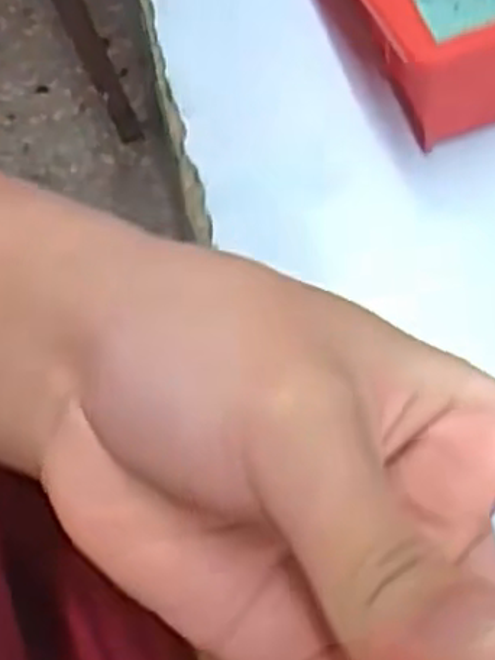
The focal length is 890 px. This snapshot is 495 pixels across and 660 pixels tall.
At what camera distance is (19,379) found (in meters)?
0.192

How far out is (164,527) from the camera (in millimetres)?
175

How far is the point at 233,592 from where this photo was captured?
0.172 m

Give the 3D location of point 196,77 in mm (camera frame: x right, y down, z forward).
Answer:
(-20, -94, 330)

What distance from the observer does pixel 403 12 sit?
0.250 m

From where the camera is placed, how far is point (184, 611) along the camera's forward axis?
0.174m

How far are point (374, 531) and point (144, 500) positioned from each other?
5.0cm

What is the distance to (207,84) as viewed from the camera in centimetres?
32.9

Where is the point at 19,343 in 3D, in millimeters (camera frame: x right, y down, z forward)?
(-44, 1, 191)

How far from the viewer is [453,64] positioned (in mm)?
246

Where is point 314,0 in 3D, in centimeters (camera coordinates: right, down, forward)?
(2.5, -13.1, 34.1)

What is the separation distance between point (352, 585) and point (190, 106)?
224 mm

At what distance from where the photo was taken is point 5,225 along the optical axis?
0.682ft

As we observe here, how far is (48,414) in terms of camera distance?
0.187 meters
